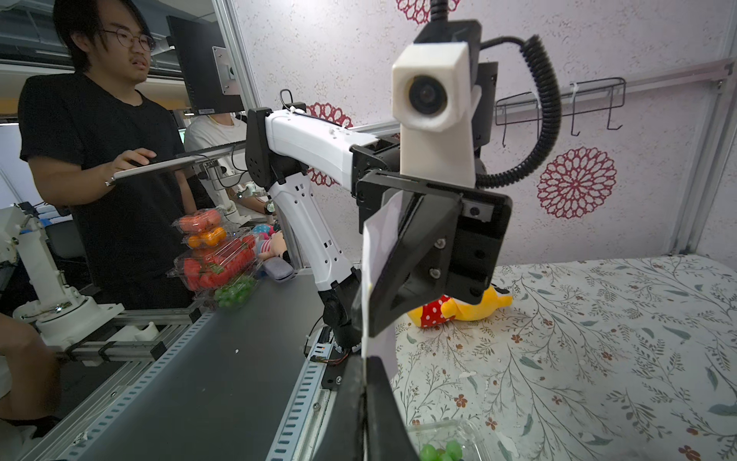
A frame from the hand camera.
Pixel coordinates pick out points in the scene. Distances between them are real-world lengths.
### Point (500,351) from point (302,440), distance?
354 mm

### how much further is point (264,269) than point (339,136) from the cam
505 mm

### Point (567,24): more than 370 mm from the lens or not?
Yep

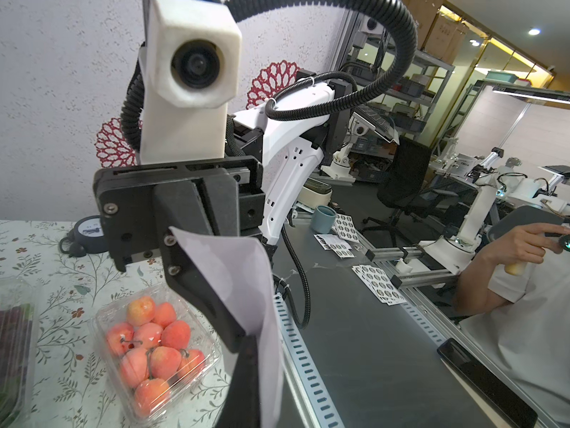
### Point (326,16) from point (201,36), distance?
687 mm

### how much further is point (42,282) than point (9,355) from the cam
152 mm

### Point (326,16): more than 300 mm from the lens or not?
Yep

